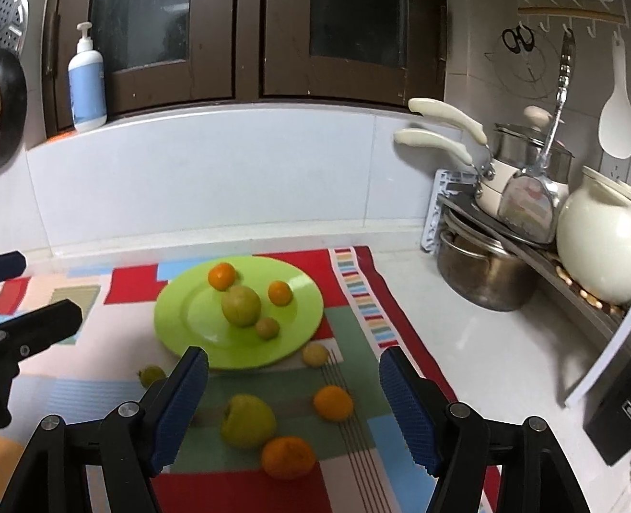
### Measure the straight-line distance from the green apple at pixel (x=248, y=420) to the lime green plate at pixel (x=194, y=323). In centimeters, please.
17.8 centimeters

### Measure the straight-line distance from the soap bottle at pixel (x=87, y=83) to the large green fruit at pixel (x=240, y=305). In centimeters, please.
41.0 centimeters

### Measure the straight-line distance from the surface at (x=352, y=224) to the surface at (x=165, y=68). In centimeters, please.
42.2 centimeters

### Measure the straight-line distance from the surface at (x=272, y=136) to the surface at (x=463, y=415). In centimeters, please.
42.2 centimeters

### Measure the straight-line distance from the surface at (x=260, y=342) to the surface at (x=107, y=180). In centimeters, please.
34.3 centimeters

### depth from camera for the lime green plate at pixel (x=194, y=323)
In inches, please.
13.6 inches

